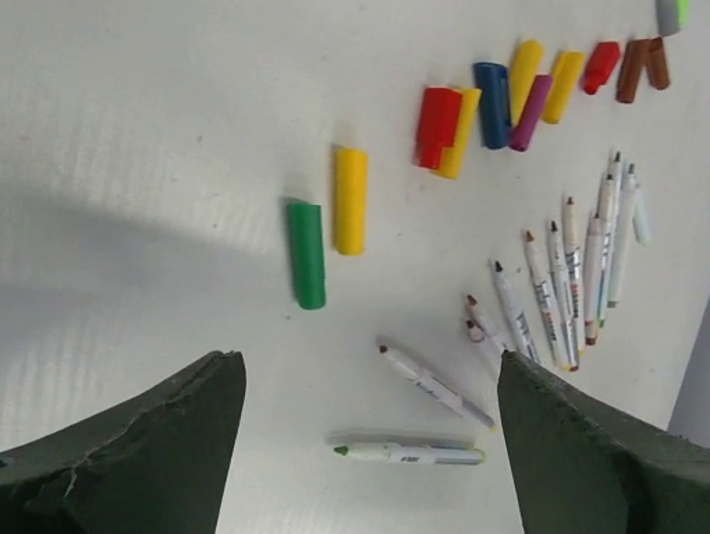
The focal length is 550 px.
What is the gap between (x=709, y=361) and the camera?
0.702 metres

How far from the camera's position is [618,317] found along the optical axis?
46.8 centimetres

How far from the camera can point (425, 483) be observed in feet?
1.016

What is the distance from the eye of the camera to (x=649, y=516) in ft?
0.211

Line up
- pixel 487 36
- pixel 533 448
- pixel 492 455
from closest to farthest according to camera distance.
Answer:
pixel 533 448, pixel 487 36, pixel 492 455

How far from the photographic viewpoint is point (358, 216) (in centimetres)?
21.6

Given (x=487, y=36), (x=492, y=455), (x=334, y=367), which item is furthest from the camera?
(x=492, y=455)

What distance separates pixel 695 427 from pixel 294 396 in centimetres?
69.3

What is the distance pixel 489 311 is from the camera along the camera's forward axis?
317 millimetres

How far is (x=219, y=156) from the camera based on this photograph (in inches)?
7.12

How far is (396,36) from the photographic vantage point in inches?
8.78

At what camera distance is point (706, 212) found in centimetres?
58.8

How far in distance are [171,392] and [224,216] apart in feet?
0.296

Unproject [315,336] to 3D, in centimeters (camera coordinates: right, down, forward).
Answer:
(-1.6, 2.9, 22.7)

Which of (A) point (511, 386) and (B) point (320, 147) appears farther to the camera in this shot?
(B) point (320, 147)

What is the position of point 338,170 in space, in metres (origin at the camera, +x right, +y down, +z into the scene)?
(-0.006, -0.037, 0.213)

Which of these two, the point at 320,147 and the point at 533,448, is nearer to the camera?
the point at 533,448

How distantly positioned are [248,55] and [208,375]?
0.363 feet

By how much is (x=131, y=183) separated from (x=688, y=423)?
78.4cm

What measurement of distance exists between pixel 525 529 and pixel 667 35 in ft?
1.321

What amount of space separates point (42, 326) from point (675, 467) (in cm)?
15.6

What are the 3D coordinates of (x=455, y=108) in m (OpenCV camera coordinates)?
(0.044, -0.068, 0.238)

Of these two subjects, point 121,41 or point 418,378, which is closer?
point 121,41
